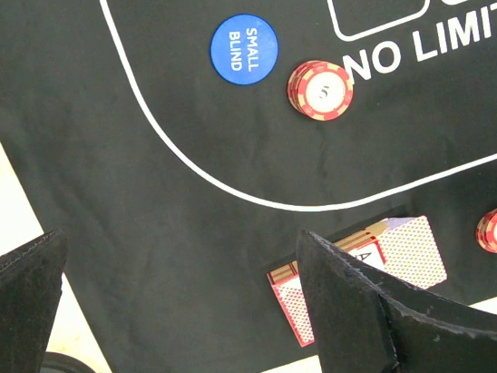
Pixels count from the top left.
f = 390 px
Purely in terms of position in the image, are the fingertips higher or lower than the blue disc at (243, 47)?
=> In the image, the fingertips appear lower than the blue disc at (243, 47).
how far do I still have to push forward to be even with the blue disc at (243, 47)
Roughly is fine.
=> Approx. 17 cm.
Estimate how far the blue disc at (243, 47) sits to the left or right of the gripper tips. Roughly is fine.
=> That's 4 cm to the right.
